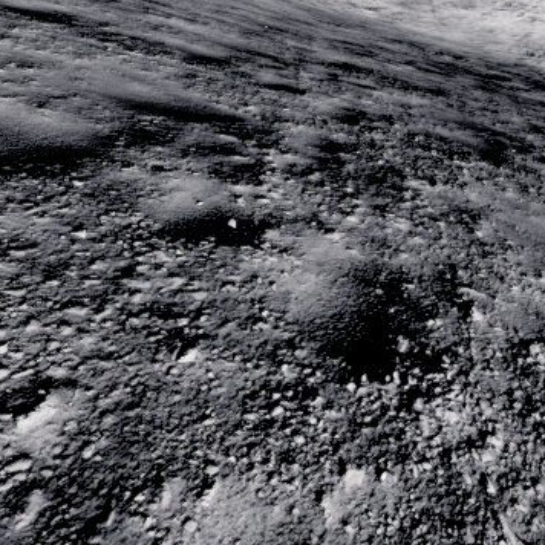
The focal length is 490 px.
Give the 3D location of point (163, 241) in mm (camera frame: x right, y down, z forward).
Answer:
(-574, -179, 2577)

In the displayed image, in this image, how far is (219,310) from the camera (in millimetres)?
2280

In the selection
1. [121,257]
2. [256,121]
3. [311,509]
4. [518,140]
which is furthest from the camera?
[518,140]

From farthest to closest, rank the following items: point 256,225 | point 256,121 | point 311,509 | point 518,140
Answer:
1. point 518,140
2. point 256,121
3. point 256,225
4. point 311,509

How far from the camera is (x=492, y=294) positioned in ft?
10.5

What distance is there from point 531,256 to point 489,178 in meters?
1.91

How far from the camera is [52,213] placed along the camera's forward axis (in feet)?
8.08

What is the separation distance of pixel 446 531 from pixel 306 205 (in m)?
2.18

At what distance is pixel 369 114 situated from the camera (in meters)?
6.49

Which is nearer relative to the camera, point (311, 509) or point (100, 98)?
point (311, 509)

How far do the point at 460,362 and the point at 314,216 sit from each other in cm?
133

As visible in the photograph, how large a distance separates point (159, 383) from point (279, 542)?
0.64 metres

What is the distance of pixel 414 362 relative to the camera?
94.8 inches

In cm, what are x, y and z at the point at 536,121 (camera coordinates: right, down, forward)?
(591, -339, 1053)

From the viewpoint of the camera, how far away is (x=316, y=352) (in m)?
2.25

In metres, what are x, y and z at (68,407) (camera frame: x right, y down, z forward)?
(-0.66, 0.42, 1.67)

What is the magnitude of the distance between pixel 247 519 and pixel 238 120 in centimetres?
374

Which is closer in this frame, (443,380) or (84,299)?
(84,299)

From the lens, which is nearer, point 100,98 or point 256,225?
point 256,225

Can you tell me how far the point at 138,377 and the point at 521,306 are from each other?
2.47m

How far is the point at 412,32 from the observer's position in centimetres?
2442

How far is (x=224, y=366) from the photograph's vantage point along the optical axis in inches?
79.5

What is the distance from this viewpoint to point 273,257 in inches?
109
